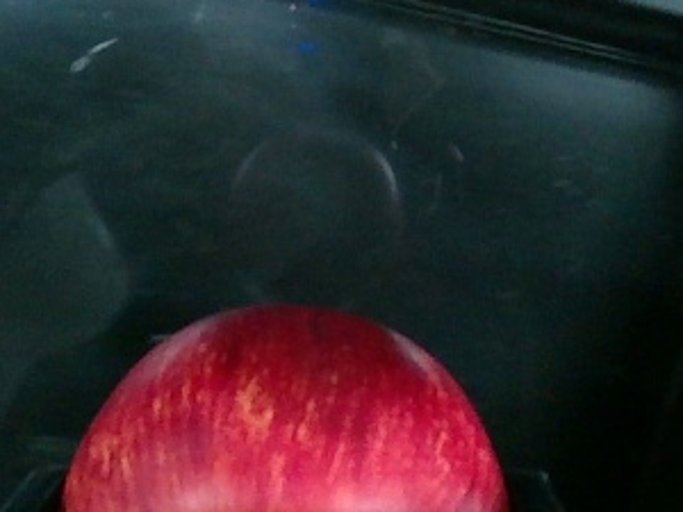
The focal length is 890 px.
Need to know the nearer one: the spot at (611, 278) or the spot at (376, 465).
spot at (376, 465)
